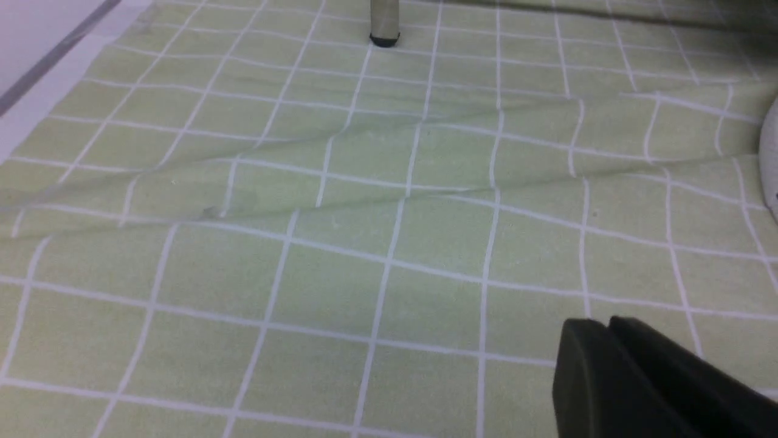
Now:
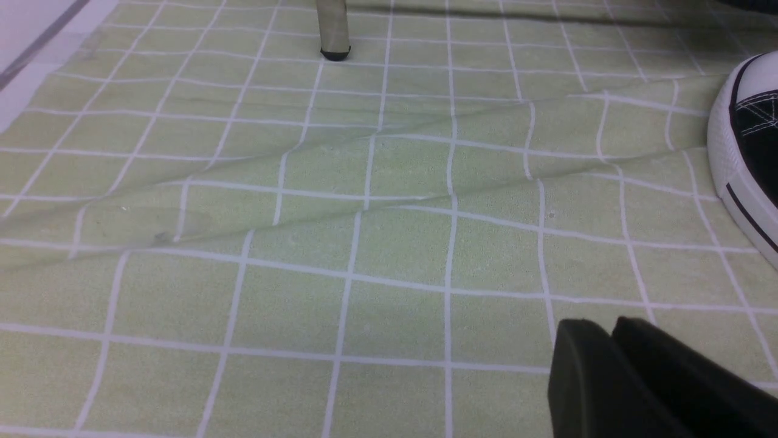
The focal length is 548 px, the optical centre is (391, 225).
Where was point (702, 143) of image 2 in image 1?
[754, 151]
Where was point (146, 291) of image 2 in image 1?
[192, 263]
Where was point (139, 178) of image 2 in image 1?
[188, 153]
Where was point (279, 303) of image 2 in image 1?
[319, 283]
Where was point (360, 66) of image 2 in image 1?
[408, 54]
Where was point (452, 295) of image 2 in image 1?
[489, 287]
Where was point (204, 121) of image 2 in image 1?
[252, 101]
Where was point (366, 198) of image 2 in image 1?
[408, 186]
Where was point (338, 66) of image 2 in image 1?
[386, 52]
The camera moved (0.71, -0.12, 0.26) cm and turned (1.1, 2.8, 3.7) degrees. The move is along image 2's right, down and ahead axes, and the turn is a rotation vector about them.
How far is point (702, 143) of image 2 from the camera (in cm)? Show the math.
In image 1: (754, 151)
Lens distortion: small
Without the rotation = (754, 151) rotated by (-1.1, -2.8, -3.7) degrees = (711, 142)
Disparity in x = 711 - 702 = 9 px, too small to triangulate
Estimated depth ≈ 35.3 cm
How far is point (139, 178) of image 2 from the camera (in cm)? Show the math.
In image 1: (188, 153)
Lens distortion: small
Without the rotation = (188, 153) rotated by (-1.1, -2.8, -3.7) degrees = (153, 177)
Disparity in x = 153 - 139 = 14 px
Pixels from centre = 153 - 391 = -238 px
Depth = (focal length · move right - pixels from centre · move ahead) / disparity = (548 · 0.71 - (-238) · 0.26) / 14 = (389.08 - (-61.88)) / 14 = 450.96 / 14 = 32.2 cm
